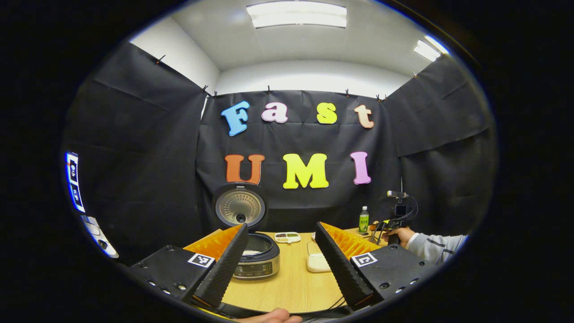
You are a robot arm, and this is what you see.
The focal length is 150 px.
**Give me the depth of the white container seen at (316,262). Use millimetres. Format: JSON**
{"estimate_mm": 412}

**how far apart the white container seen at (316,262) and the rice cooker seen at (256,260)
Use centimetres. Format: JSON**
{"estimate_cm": 24.8}

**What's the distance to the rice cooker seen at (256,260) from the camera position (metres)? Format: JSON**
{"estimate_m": 0.321}

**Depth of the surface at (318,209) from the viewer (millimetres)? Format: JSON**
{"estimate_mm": 969}

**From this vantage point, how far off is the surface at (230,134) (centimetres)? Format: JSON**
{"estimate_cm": 106.8}

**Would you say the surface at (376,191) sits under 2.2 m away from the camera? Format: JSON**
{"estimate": true}

